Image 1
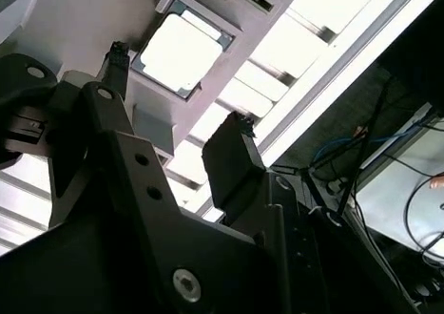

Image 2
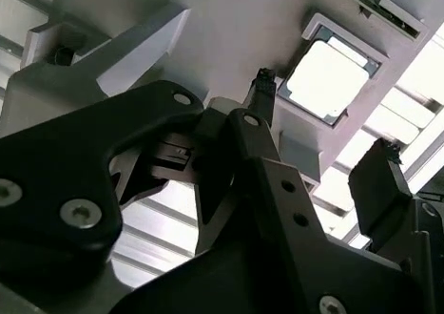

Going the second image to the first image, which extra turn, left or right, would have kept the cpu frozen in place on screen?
Left.
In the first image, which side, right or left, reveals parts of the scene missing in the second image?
Right.
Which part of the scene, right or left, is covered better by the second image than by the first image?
Left.
